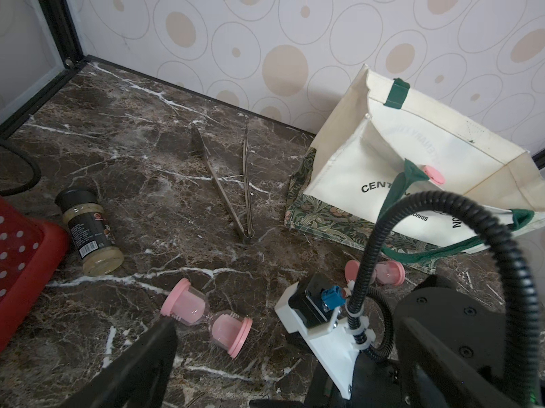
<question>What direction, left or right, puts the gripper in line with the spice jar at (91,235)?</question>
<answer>left</answer>
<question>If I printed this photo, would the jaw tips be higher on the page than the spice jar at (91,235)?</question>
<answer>no</answer>
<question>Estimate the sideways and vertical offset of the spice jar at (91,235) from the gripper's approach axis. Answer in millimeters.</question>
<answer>227 mm left; 66 mm down</answer>
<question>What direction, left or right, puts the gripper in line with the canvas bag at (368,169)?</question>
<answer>right</answer>
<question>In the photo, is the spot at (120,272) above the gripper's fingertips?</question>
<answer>yes</answer>
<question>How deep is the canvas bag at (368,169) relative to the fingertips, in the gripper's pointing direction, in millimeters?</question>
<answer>~235 mm</answer>
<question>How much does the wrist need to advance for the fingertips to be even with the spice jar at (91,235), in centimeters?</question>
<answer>~16.2 cm</answer>
